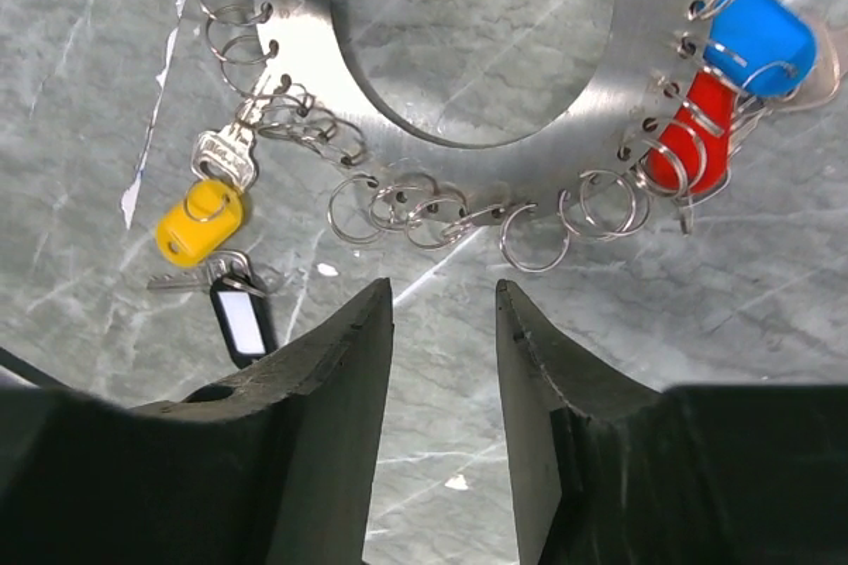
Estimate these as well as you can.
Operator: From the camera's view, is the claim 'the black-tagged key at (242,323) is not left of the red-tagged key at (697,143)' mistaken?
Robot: Yes.
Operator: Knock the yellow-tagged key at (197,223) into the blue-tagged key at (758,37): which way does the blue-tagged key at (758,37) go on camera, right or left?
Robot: Right.
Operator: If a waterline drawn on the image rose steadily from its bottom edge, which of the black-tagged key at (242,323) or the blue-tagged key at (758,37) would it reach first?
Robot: The black-tagged key.
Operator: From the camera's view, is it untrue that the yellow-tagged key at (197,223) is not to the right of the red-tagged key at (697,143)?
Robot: No.
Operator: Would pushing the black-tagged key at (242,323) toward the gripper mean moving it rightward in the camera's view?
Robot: Yes.
